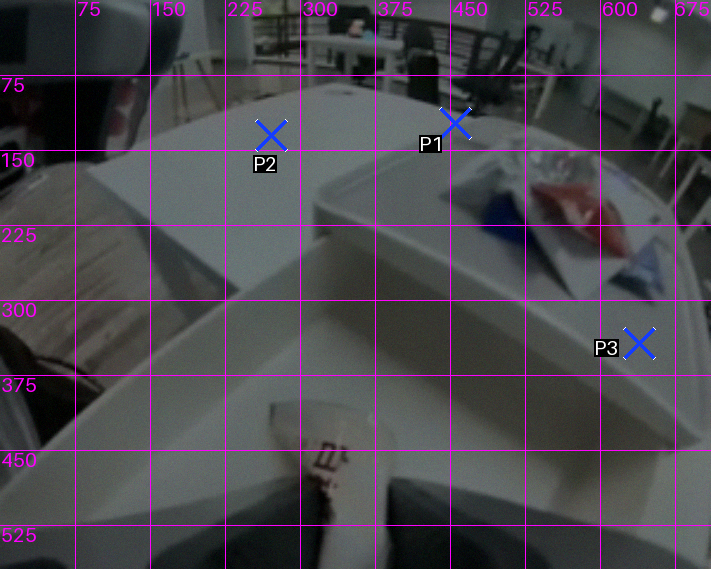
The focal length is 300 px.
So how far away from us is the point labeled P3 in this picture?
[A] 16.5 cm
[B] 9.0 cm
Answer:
[B]
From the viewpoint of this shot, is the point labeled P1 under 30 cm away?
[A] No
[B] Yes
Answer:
[A]
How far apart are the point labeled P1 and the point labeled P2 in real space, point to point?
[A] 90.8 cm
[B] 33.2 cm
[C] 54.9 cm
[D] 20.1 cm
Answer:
[B]
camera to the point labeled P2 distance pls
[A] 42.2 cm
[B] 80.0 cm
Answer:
[A]
